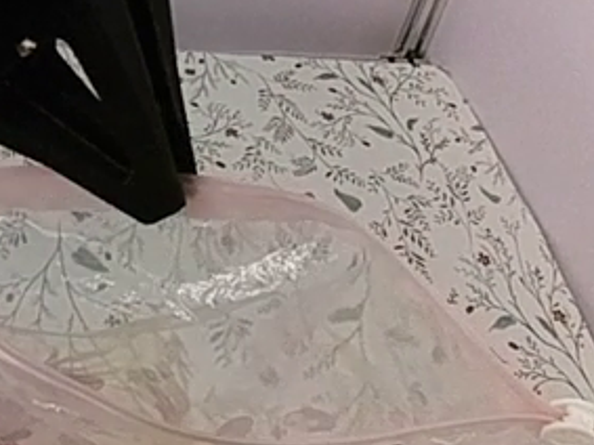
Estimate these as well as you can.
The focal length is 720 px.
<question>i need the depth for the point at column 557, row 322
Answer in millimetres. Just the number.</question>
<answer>648</answer>
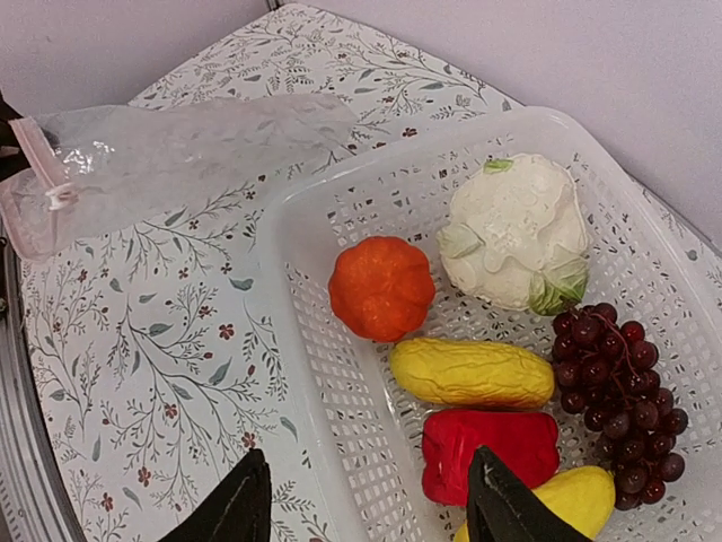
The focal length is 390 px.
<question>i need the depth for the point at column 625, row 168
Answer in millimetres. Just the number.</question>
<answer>366</answer>
